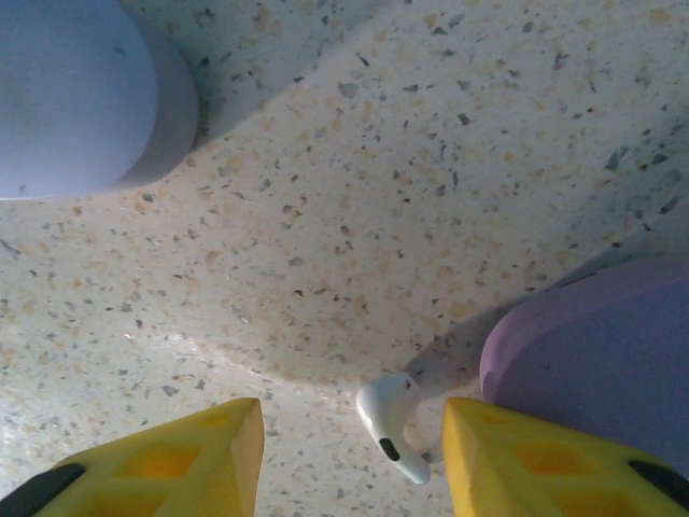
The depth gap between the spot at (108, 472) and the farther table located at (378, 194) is 40 millimetres.
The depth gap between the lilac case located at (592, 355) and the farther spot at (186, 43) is 22 millimetres.
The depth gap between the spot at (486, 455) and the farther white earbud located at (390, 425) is 34 millimetres.
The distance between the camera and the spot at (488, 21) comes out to 91 millimetres.
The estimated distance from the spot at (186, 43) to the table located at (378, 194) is 59 millimetres.
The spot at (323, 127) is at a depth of 100 millimetres.
